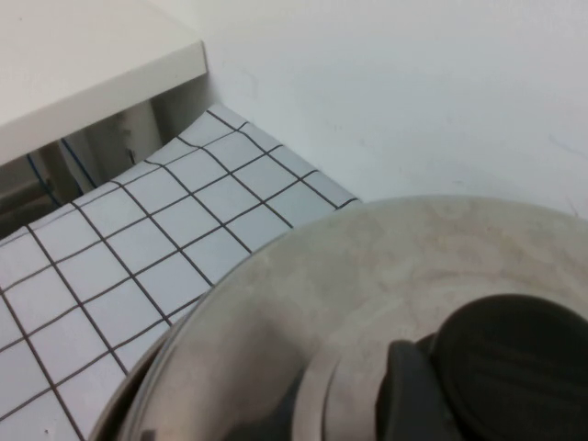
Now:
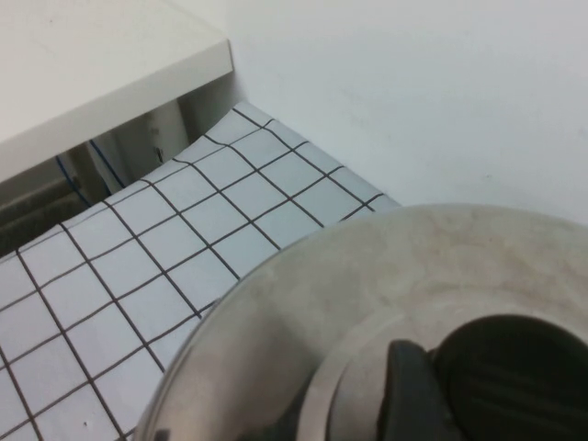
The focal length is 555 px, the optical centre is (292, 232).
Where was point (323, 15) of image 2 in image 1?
[297, 17]
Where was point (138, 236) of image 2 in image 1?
[106, 239]
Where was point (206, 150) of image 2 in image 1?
[178, 152]
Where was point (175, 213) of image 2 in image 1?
[145, 216]
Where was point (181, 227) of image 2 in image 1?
[151, 230]
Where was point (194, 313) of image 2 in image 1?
[162, 318]
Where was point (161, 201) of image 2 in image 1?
[131, 203]
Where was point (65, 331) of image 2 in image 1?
[28, 335]
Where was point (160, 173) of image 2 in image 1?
[131, 174]
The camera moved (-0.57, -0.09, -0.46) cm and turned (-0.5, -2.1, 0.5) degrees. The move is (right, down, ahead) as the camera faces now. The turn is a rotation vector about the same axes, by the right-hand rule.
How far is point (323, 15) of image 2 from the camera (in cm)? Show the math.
In image 1: (297, 17)
Lens distortion: small
Corrected for the turn = (297, 17) rotated by (0.5, 2.1, -0.5) degrees = (316, 11)
Shift in x = 316 - 323 = -7 px, too small to triangulate
Depth ≈ 42.7 cm
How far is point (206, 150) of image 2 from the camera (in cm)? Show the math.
In image 1: (178, 152)
Lens distortion: small
Corrected for the turn = (178, 152) rotated by (0.5, 2.1, -0.5) degrees = (198, 149)
Shift in x = 198 - 206 = -8 px, too small to triangulate
Depth ≈ 53.7 cm
